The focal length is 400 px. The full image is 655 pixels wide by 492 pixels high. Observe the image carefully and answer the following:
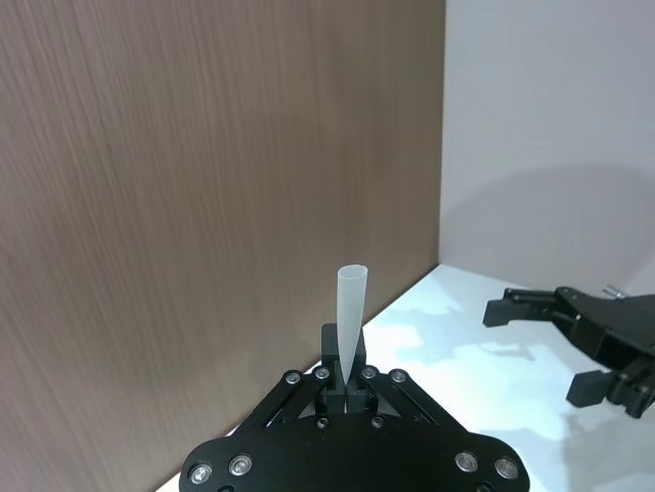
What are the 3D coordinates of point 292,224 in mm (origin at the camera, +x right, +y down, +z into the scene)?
(-43, -28, 502)

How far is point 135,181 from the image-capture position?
0.346 meters

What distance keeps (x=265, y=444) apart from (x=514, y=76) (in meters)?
0.647

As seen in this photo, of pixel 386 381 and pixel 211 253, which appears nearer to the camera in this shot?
pixel 386 381

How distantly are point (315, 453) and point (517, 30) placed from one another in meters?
0.648

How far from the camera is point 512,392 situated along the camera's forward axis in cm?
52.0

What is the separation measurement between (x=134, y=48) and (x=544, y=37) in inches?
20.97

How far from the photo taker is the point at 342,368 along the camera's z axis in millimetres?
156

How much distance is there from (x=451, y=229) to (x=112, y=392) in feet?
2.052

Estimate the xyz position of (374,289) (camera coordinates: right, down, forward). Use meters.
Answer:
(0.080, 0.070, 0.681)

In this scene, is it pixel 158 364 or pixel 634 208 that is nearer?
pixel 158 364

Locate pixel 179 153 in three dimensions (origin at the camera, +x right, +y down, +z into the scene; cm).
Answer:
(-13.5, -8.7, 37.0)

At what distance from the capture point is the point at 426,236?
769mm

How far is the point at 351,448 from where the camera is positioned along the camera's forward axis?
127mm

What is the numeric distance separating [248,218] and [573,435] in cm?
44.1

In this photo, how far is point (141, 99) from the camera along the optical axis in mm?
333

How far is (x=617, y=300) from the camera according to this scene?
0.286m

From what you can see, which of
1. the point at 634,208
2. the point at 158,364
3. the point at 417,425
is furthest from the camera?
the point at 634,208

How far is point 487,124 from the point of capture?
2.151 feet

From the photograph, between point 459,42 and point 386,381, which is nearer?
point 386,381

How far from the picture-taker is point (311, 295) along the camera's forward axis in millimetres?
565

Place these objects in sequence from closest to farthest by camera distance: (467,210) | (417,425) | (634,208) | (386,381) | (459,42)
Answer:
(417,425), (386,381), (634,208), (459,42), (467,210)

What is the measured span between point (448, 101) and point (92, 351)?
2.062 ft
